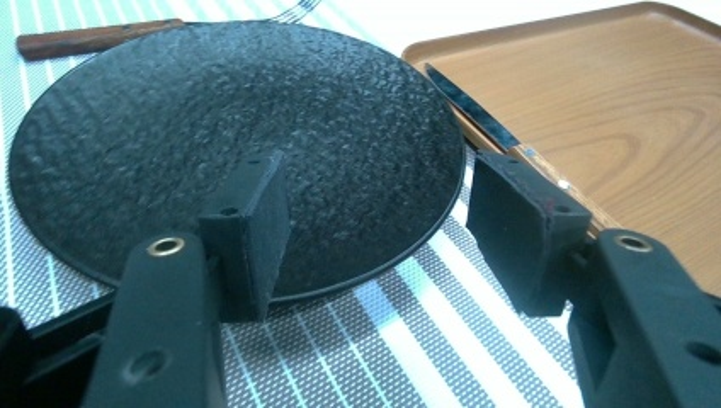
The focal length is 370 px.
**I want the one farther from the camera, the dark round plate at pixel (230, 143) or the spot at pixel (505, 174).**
the dark round plate at pixel (230, 143)

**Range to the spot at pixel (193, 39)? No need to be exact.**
23cm

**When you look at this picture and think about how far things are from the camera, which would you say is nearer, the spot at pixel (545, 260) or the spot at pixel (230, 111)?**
the spot at pixel (545, 260)

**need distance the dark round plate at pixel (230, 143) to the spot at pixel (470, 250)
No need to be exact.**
14cm

